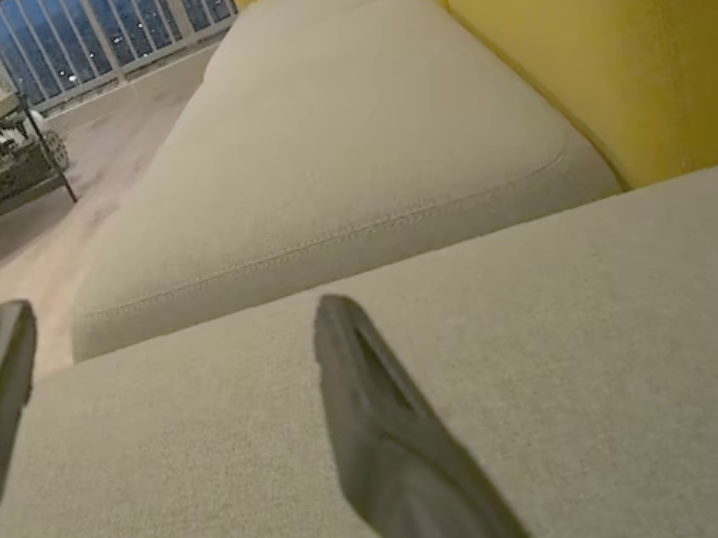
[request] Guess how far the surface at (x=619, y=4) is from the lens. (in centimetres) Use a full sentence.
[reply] The surface at (x=619, y=4) appears at a camera distance of 59.3 centimetres.
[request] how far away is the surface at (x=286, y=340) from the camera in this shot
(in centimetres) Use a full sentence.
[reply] Looking through the camera, the surface at (x=286, y=340) is about 44.7 centimetres away.
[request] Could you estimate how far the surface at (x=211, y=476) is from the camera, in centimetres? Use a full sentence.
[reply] The surface at (x=211, y=476) appears at a camera distance of 34.5 centimetres.
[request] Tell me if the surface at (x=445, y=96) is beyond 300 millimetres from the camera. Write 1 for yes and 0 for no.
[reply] 1
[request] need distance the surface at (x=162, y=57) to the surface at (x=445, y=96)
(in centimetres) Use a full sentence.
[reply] The straight-line distance between the surface at (x=162, y=57) and the surface at (x=445, y=96) is 348.8 centimetres.
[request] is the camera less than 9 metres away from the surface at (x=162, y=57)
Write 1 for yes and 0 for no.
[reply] 1
